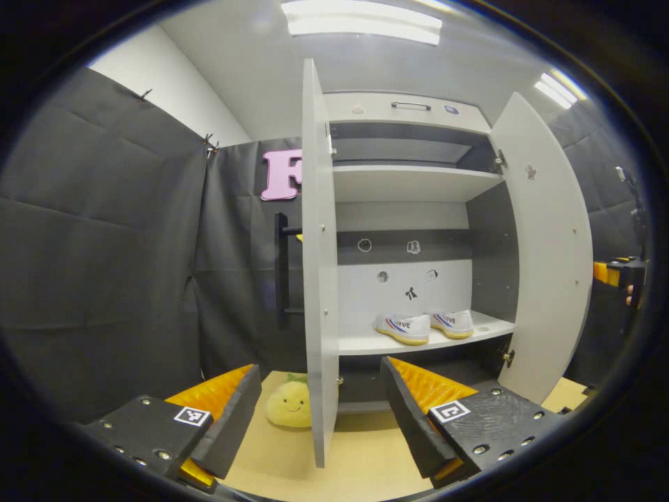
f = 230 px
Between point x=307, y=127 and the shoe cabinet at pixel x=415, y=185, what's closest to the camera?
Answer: That's point x=307, y=127.
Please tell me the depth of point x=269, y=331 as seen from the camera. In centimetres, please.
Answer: Looks like 98.9 centimetres.
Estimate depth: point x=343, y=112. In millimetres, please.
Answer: 523 millimetres.
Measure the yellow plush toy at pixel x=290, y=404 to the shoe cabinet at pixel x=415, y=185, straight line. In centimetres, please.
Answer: My estimate is 87.5 centimetres.
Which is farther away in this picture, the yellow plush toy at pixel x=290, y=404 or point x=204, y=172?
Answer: It's point x=204, y=172.
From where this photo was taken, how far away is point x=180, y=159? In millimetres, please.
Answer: It's roughly 871 millimetres from the lens.
